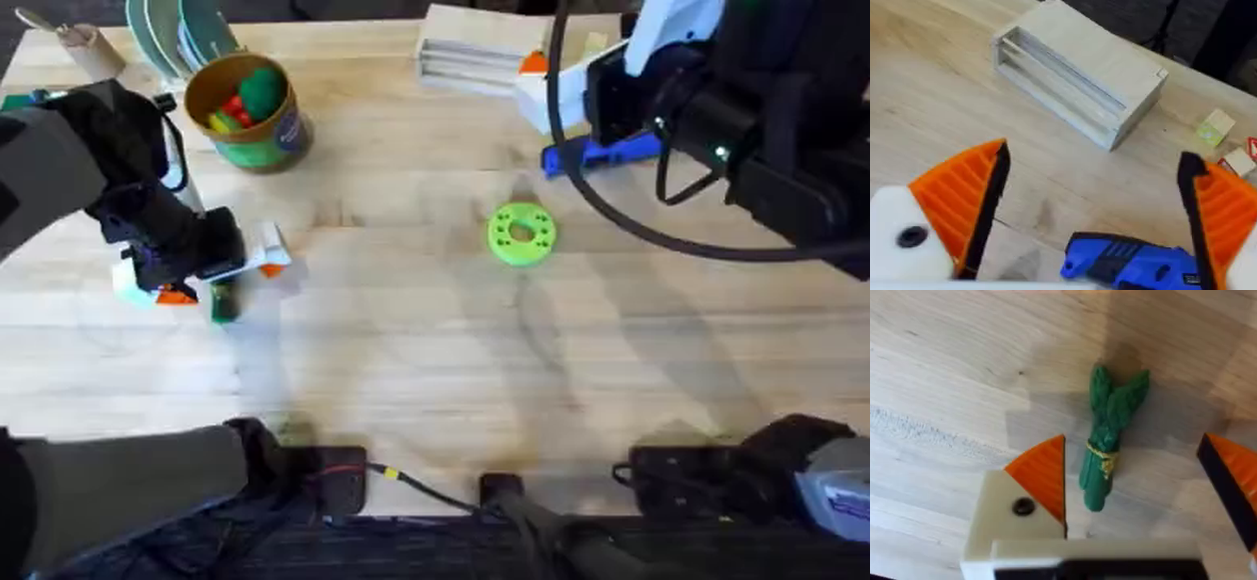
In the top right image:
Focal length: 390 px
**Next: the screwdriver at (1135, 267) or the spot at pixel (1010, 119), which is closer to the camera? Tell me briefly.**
The screwdriver at (1135, 267), I think.

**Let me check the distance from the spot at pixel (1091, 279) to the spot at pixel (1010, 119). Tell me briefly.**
Just about 20.1 centimetres.

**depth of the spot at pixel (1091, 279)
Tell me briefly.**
Approximately 37.5 centimetres.

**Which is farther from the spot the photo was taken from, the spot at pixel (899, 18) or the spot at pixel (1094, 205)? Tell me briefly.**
It's the spot at pixel (899, 18).

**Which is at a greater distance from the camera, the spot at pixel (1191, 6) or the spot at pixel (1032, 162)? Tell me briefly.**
I think the spot at pixel (1191, 6).

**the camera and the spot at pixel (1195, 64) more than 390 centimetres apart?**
No.

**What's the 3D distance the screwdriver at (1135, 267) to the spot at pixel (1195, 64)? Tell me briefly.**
The distance is about 143.2 centimetres.

